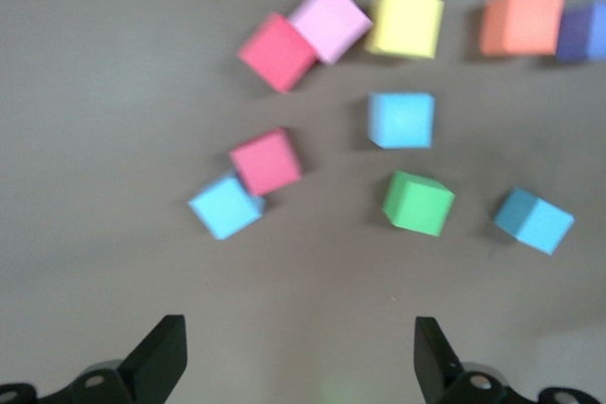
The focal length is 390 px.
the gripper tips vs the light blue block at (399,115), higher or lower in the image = Lower.
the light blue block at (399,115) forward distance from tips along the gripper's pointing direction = 30.6 cm.
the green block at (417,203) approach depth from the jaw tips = 32.9 cm.
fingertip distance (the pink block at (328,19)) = 35.9 cm.
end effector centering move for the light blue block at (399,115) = 9.9 cm to the right / 12.6 cm up.
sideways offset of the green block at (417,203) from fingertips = 12.8 cm to the right.
